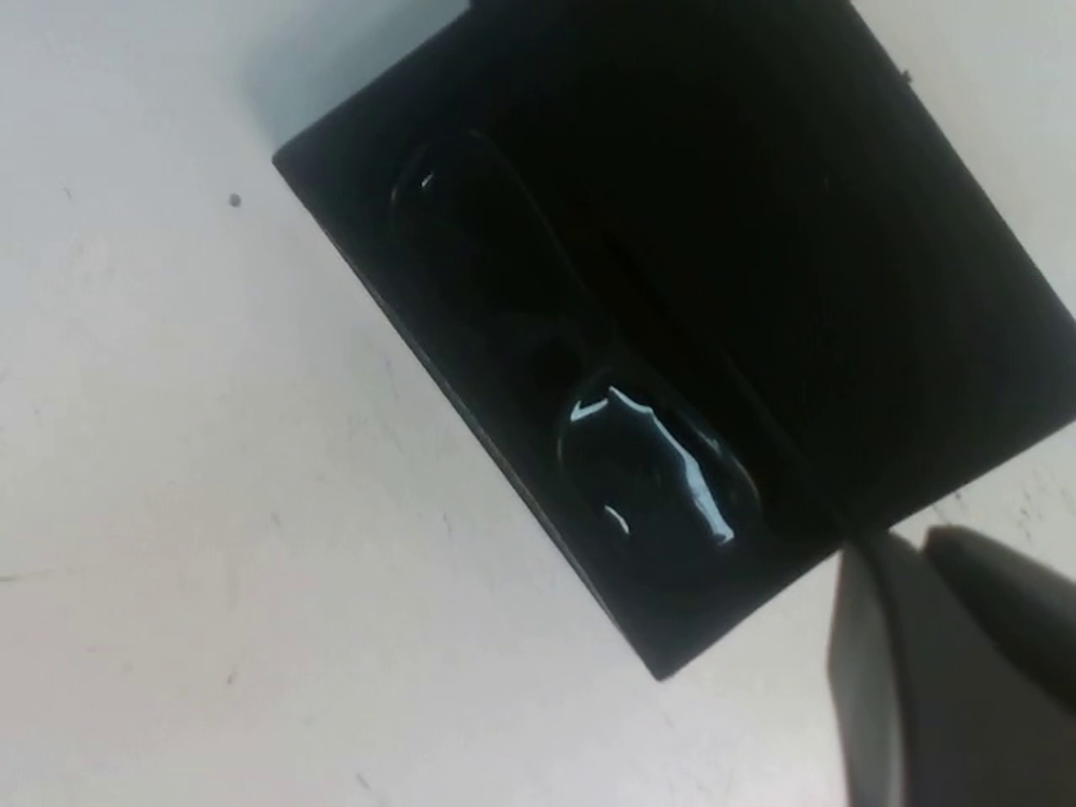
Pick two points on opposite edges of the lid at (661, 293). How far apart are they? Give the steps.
True size ≈ 13.3 cm
Edge pixels: (474, 433), (920, 102)
Size in the image = √((920 - 474)² + (433 - 102)²) = 555 px
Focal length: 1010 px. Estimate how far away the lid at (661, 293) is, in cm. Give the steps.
Depth = focal length · true size / size in the image = 1010 · 13.3 / 555 = 24.2 cm
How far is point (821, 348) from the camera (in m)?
0.249
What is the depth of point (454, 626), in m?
0.287
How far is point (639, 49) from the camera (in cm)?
24.5
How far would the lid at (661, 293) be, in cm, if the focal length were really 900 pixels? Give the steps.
Depth = focal length · true size / size in the image = 900 · 13.3 / 555 = 21.6 cm
